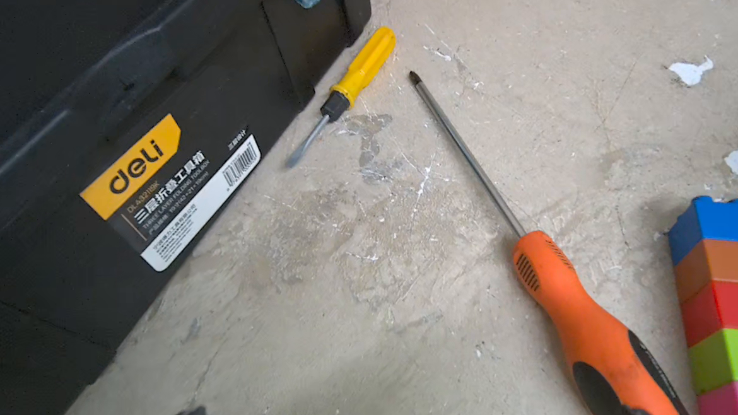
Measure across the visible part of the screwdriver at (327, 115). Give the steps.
True size ≈ 12.2 cm
Edge pixels: (288, 167), (392, 31)
Size in the image = √((392 − 288)² + (167 − 31)²) = 171 px
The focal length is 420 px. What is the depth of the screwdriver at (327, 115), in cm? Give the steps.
Depth = focal length × true size / size in the image = 420 × 12.2 / 171 = 30.0 cm
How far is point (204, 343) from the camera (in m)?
0.22
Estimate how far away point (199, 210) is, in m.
0.23
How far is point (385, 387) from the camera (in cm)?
20.1
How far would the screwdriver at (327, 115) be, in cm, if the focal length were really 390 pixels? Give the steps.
Depth = focal length × true size / size in the image = 390 × 12.2 / 171 = 27.8 cm
